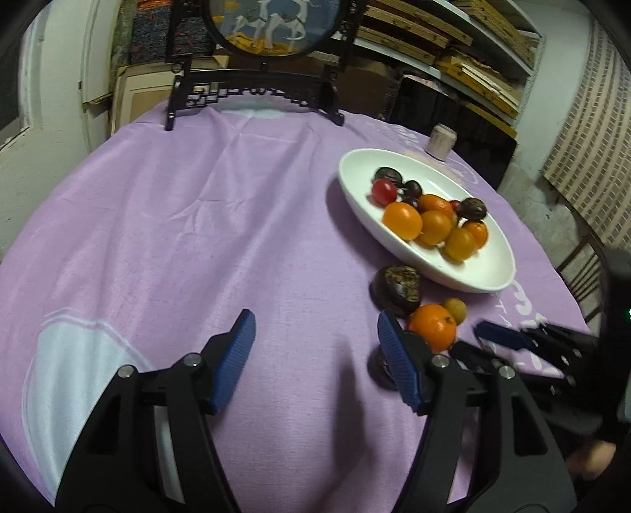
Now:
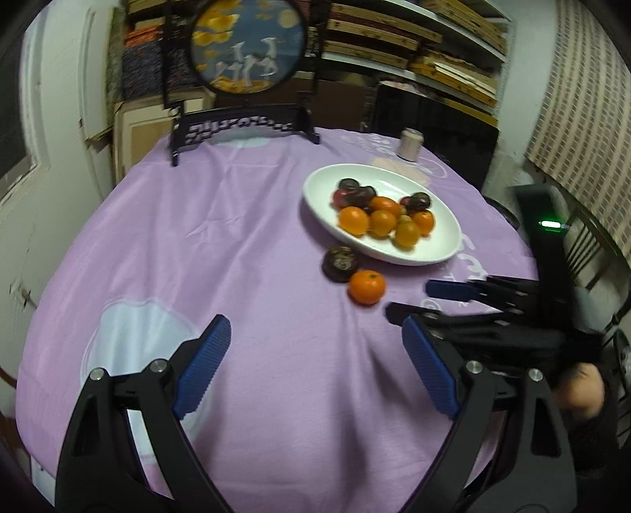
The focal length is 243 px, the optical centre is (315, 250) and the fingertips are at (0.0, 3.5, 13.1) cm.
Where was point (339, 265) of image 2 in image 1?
[404, 294]
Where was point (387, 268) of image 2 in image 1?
[438, 290]
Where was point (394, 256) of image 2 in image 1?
[450, 275]
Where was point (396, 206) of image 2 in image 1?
[450, 210]
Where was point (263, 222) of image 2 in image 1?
[279, 211]
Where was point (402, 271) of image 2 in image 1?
[457, 296]
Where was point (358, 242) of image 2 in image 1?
[410, 250]
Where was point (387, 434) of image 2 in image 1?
out of view
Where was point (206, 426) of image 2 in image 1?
out of view
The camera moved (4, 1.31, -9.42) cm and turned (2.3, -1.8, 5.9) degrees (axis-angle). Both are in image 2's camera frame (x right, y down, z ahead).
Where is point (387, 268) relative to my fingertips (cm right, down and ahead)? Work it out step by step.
In image 1: (438, 290)
Lens distortion: too large to triangulate
Depth ≈ 29.7 cm
Right of the camera ≈ 9.1 cm
Down from the camera ≈ 2.2 cm
Offset = (right, down, depth) - fingertips = (9.1, 2.2, 29.7) - (0.0, 3.5, 13.1) = (9.1, -1.3, 16.6) cm
Between the fingers? no
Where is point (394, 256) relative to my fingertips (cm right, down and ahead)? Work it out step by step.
In image 1: (450, 275)
Lens distortion: too large to triangulate
Depth ≈ 26.1 cm
Right of the camera ≈ 8.9 cm
Down from the camera ≈ 0.6 cm
Offset = (right, down, depth) - fingertips = (8.9, 0.6, 26.1) - (0.0, 3.5, 13.1) = (8.9, -2.9, 13.0) cm
Between the fingers? no
